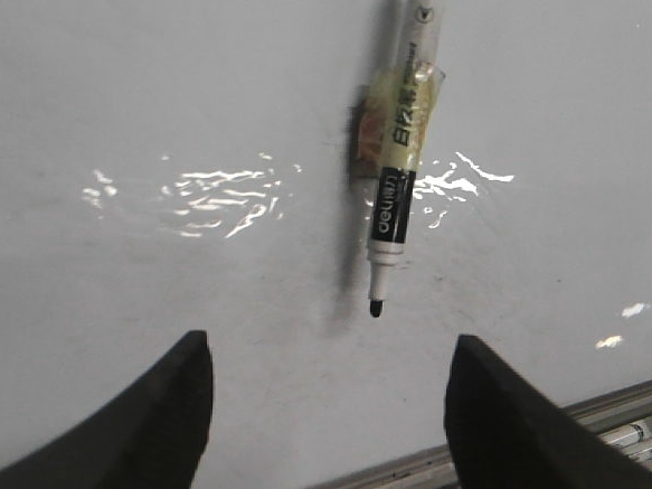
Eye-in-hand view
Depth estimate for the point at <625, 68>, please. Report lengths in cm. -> That's 28.5 cm.
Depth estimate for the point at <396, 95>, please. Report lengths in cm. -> That's 20.9 cm.
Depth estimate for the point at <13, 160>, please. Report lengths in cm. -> That's 17.1 cm.
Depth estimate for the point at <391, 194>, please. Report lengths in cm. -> That's 20.7 cm.
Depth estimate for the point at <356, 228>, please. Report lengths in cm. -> That's 22.9 cm.
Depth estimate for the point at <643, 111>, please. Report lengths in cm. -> That's 29.5 cm.
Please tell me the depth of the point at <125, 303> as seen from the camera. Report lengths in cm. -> Roughly 18.9 cm from the viewpoint.
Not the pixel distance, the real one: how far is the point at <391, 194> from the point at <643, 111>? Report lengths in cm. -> Roughly 17.9 cm in a straight line.
